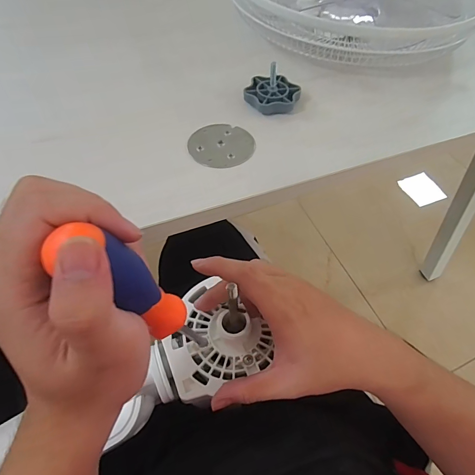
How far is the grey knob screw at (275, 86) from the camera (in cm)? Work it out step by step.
Edges: (254, 76), (291, 112)
Physical size ≈ 6.9 cm
Size in the image = √((291 − 254)² + (112 − 76)²) = 52 px
Focal length ≈ 350 px
Distance = focal length × physical size ÷ size in the image = 350 × 6.9 ÷ 52 = 46.4 cm
